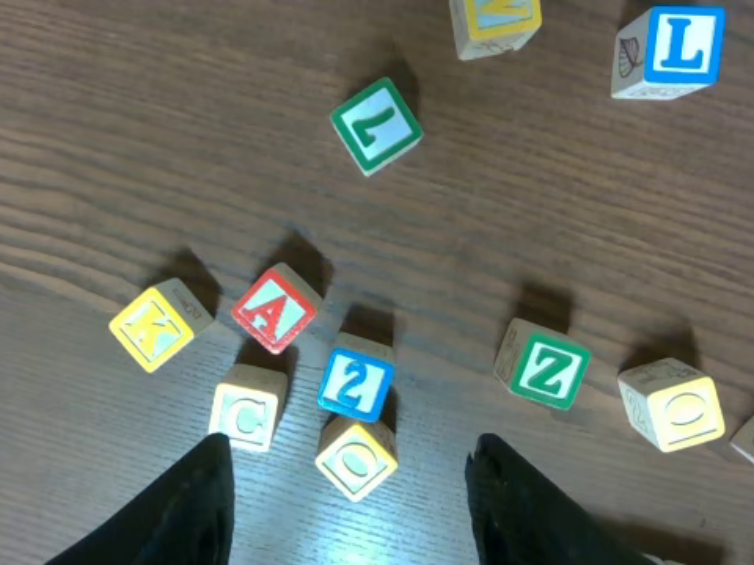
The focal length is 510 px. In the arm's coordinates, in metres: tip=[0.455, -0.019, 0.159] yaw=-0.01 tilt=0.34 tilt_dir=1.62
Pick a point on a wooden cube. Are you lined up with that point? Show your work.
Wooden cube: pixel (250, 394)
Where the gripper would land: (351, 313)
Error right in the image ≈ -0.046 m
Error up in the image ≈ -0.033 m
Image right, in the arm's axes = (cos(yaw), sin(yaw)) = (cos(-0.01), sin(-0.01)) = (1.000, -0.010)
Image up, in the arm's axes = (-sin(yaw), cos(yaw)) = (0.010, 1.000)
Move = error right × image right + error up × image up = -0.046 × (1.000, -0.010) + (-0.033) × (0.010, 1.000) = (-0.046, -0.033) m
New position = tip + move = (0.455, -0.019) + (-0.046, -0.033) = (0.409, -0.052) m
Distance to move = √((-0.046)² + (-0.033)²) = 0.057 m
Lined up (within 0.02 m)? 0.057 ≥ 0.02, so no
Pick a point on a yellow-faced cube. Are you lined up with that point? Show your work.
Yellow-faced cube: pixel (668, 391)
Where the gripper would land: (351, 313)
Error right in the image ≈ 0.143 m
Error up in the image ≈ -0.028 m
Image right, in the arm's axes = (cos(yaw), sin(yaw)) = (cos(-0.01), sin(-0.01)) = (1.000, -0.010)
Image up, in the arm's axes = (-sin(yaw), cos(yaw)) = (0.010, 1.000)
Move = error right × image right + error up × image up = 0.143 × (1.000, -0.010) + (-0.028) × (0.010, 1.000) = (0.143, -0.029) m
New position = tip + move = (0.455, -0.019) + (0.143, -0.029) = (0.598, -0.048) m
Distance to move = √(0.143² + (-0.029)²) = 0.146 m
Lined up (within 0.02 m)? 0.146 ≥ 0.02, so no
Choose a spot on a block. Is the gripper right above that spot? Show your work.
Block: pixel (668, 46)
Where the gripper would land: (351, 313)
Error right in the image ≈ 0.129 m
Error up in the image ≈ 0.119 m
Image right, in the arm's axes = (cos(yaw), sin(yaw)) = (cos(-0.01), sin(-0.01)) = (1.000, -0.010)
Image up, in the arm's axes = (-sin(yaw), cos(yaw)) = (0.010, 1.000)
Move = error right × image right + error up × image up = 0.129 × (1.000, -0.010) + 0.119 × (0.010, 1.000) = (0.130, 0.118) m
New position = tip + move = (0.455, -0.019) + (0.130, 0.118) = (0.585, 0.099) m
Distance to move = √(0.130² + 0.118²) = 0.176 m
Lined up (within 0.02 m)? 0.176 ≥ 0.02, so no
